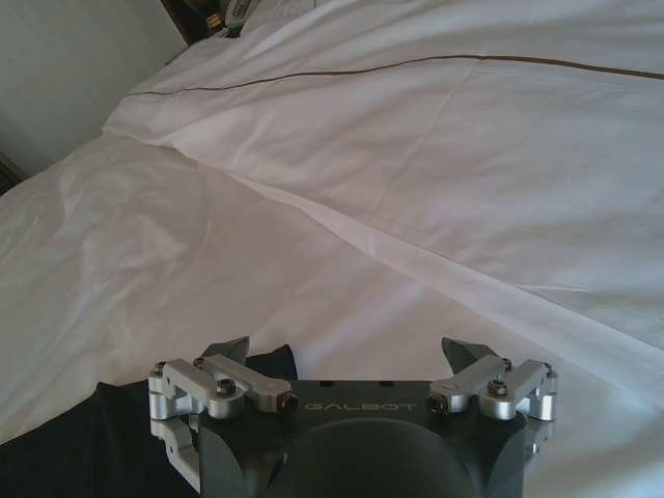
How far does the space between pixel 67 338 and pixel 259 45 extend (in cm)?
60.9

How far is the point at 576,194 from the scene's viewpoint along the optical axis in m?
0.258

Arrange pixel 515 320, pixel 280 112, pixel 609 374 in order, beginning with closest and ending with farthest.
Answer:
pixel 609 374 → pixel 515 320 → pixel 280 112

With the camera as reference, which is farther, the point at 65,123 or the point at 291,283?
the point at 65,123

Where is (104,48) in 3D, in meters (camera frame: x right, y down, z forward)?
(-1.603, -1.468, 2.890)

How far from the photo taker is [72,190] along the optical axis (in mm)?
909

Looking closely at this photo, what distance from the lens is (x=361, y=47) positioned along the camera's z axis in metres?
0.508

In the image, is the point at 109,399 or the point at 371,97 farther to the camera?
the point at 371,97

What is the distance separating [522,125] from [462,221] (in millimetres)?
91

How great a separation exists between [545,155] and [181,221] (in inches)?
18.46

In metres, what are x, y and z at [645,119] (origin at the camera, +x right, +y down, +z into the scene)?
(0.206, -0.086, 0.261)

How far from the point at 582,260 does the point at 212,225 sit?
0.425m

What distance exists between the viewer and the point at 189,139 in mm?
734

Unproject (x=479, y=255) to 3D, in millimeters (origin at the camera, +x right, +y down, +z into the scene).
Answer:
(101, 2, 271)

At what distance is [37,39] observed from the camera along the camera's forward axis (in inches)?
105.10

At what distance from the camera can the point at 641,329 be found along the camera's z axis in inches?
8.14

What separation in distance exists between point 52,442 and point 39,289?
0.323 metres

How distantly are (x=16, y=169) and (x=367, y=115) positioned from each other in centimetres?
294.8

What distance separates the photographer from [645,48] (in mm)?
297

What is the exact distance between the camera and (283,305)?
366mm

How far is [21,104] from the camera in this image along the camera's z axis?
2720mm

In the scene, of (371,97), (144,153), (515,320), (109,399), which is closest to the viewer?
(515,320)

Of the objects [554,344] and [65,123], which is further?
[65,123]
